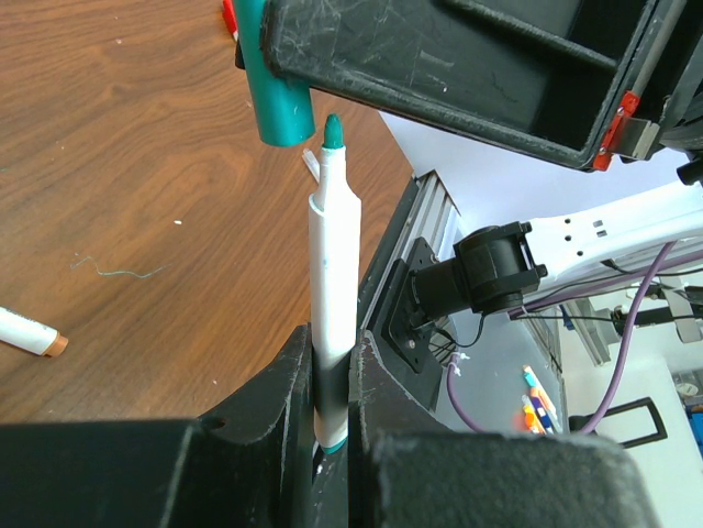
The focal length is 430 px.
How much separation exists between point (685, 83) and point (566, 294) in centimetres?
72.8

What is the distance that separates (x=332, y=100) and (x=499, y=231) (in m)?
0.271

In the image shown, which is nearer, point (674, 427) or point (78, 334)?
point (78, 334)

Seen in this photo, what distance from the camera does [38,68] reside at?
0.823 ft

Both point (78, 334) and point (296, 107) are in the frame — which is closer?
point (296, 107)

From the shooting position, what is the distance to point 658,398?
237.8cm

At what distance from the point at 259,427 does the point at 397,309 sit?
40.9cm

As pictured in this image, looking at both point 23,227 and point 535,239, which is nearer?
point 23,227

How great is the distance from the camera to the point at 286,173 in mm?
413

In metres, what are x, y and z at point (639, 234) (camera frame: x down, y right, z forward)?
(-0.031, 0.267, 0.402)

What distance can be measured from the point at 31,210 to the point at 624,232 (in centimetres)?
46.5

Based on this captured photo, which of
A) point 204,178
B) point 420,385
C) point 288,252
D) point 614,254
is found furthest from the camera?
point 420,385

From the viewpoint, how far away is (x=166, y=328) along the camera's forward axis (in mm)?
261

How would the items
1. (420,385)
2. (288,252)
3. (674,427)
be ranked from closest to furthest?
(288,252)
(420,385)
(674,427)

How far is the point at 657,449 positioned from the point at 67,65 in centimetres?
277.9

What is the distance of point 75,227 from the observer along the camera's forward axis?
23.7 centimetres

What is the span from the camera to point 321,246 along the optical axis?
10.4cm

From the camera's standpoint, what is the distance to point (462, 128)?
0.096 metres

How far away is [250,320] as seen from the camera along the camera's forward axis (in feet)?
1.040

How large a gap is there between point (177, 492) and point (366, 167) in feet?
1.786

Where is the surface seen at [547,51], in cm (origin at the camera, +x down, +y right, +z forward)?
(-5.0, 4.3, 9.7)

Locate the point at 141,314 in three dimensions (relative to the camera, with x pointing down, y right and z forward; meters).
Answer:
(0.027, -0.128, 0.251)

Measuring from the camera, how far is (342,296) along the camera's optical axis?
11.2cm
